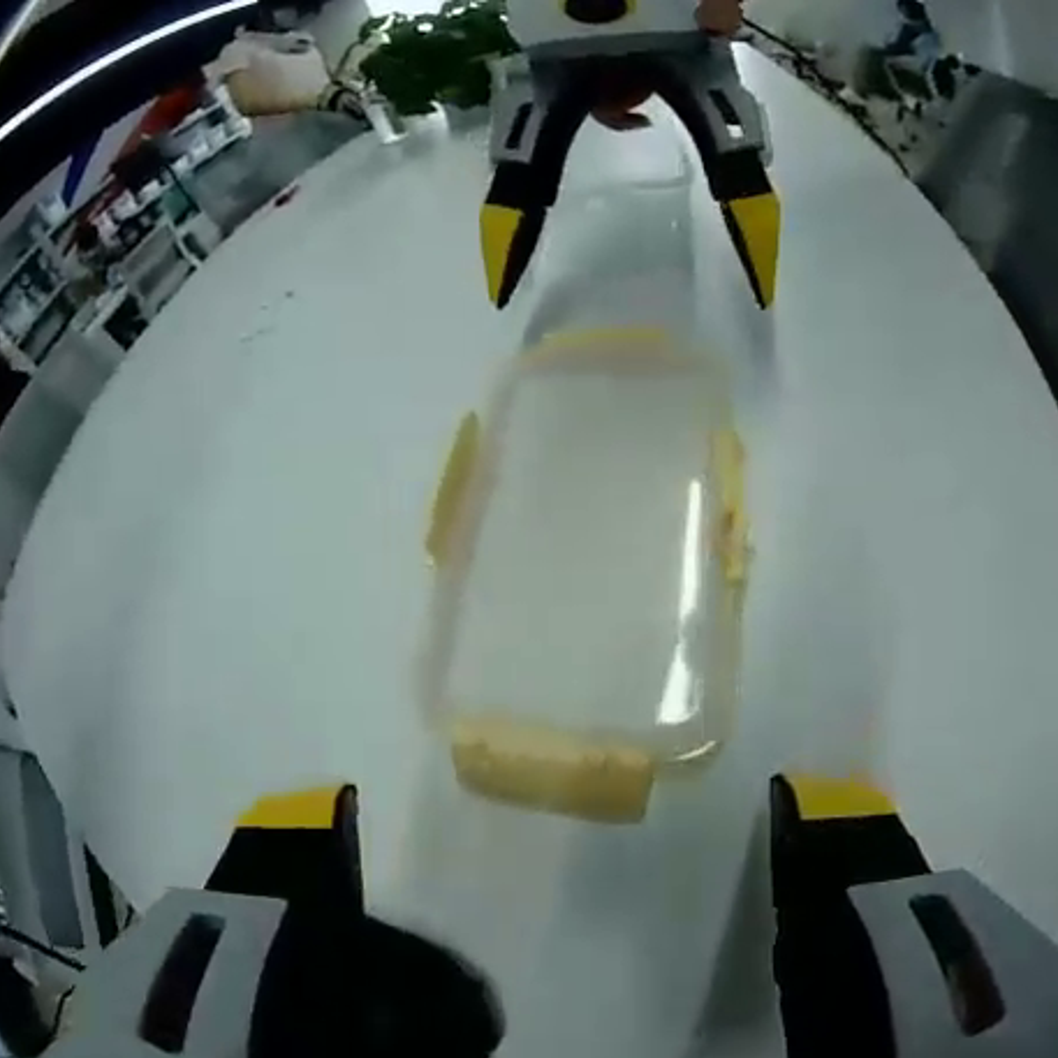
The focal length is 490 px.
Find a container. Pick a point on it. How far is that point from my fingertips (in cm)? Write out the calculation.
Where the fingertips would meet: at (556, 748), depth ≈ 12.4 cm
Container: at (586, 545), depth ≈ 18.3 cm
Ahead = object depth − fingertip depth = 18.3 − 12.4 = 5.9 cm
Right of the fingertips ≈ 1.0 cm
Down from the fingertips ≈ -5.5 cm
Straight-line distance = √(ahead² + right² + down²) = √(5.9² + 1.0² + (-5.5)²) = 8.1 cm
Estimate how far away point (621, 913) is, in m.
0.125
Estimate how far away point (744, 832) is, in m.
0.128
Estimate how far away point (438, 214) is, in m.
0.369
